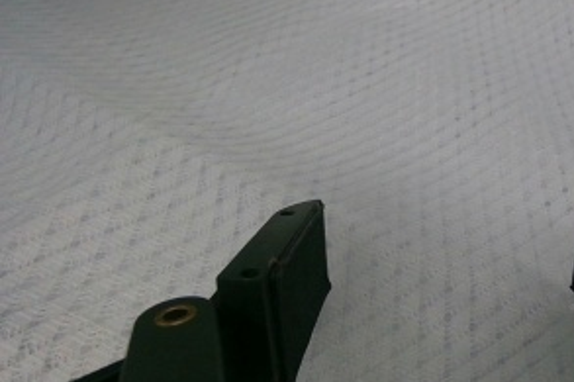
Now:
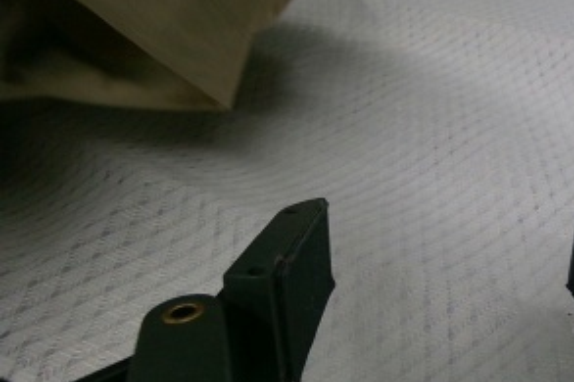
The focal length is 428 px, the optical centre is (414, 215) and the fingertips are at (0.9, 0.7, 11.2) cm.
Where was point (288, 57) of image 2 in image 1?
[296, 9]
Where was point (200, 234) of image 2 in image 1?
[201, 200]
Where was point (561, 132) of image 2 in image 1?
out of view
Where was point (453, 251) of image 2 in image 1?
[476, 233]
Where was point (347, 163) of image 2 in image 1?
[360, 130]
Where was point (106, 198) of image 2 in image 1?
[95, 152]
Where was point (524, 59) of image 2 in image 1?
[553, 26]
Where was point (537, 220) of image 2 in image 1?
[566, 204]
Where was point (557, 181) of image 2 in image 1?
out of view
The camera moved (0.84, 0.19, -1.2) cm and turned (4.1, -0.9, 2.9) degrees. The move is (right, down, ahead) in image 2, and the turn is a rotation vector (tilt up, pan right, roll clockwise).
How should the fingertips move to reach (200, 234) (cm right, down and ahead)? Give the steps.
In image 1: (201, 200)
Lens distortion: small
Without the rotation = (201, 200) rotated by (-4.1, 0.9, -2.9) degrees = (209, 241)
Shift in x = 209 - 200 = 9 px, too small to triangulate
Depth by eye ≈ 14.5 cm
Right of the camera = (x - centre x) * depth / focal length = (200 - 414) * 14.5 / 428 = -7.2 cm
Down from the camera = (y - centre y) * depth / focal length = (234 - 215) * 14.5 / 428 = 0.6 cm
Offset = (right, down, depth) - fingertips = (-7.2, 0.6, 14.5) - (0.9, 0.7, 11.2) = (-8.1, -0.1, 3.3) cm
Between the fingers? no
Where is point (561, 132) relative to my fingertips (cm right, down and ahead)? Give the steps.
In image 1: out of view, so can't triangulate
Depth by eye ≈ 17.5 cm
Right of the camera = (x - centre x) * depth / focal length = (561 - 414) * 17.5 / 428 = 6.0 cm
Down from the camera = (y - centre y) * depth / focal length = (132 - 215) * 17.5 / 428 = -3.4 cm
Offset = (right, down, depth) - fingertips = (6.0, -3.4, 17.5) - (0.9, 0.7, 11.2) = (5.1, -4.1, 6.3) cm
Between the fingers? no
